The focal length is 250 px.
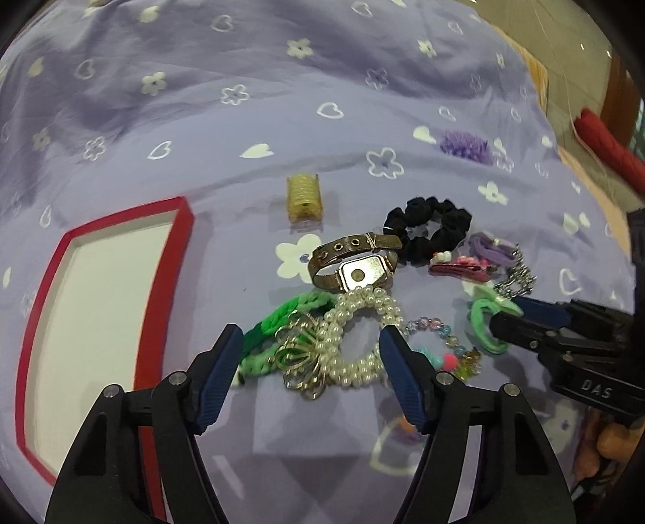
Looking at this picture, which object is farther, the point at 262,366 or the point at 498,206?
the point at 498,206

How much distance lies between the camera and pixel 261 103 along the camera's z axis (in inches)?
12.02

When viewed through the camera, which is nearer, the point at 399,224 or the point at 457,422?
the point at 457,422

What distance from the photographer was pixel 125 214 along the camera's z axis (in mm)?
206

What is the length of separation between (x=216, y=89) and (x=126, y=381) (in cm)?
39.4

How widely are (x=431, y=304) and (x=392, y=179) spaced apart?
13.7 centimetres

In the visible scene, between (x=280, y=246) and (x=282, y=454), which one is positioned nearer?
(x=282, y=454)

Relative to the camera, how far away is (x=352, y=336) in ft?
0.500

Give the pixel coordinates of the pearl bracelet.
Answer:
[355, 335]

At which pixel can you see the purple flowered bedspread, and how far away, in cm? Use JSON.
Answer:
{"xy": [282, 101], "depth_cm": 31.0}

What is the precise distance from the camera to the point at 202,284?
17.8 centimetres

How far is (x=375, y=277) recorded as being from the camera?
6.67 inches

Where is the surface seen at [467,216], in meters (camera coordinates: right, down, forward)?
(0.132, -0.041, 0.178)

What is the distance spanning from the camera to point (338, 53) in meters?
0.303

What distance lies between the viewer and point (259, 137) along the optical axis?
0.890 feet

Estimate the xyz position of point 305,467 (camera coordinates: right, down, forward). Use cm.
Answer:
(-0.3, 11.2, 10.4)

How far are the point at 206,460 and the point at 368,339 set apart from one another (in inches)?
5.06

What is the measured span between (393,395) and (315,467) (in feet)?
0.205

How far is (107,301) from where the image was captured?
0.172 meters
